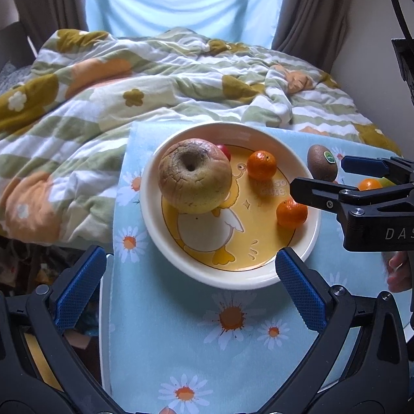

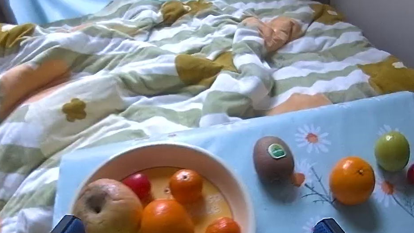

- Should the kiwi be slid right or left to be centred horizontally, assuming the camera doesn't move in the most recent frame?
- left
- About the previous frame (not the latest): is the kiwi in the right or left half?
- right
